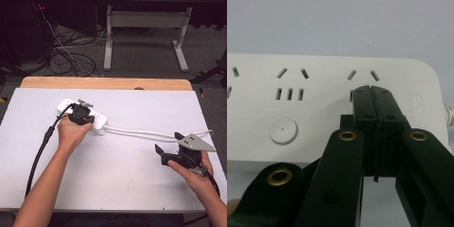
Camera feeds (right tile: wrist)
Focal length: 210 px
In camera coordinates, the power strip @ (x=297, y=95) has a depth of 12.1 cm.
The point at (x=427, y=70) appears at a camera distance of 12.4 cm.
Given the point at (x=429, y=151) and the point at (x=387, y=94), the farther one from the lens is the point at (x=387, y=94).
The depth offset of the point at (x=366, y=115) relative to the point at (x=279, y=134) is -2.8 cm.
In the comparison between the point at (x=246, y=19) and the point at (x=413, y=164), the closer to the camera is the point at (x=413, y=164).
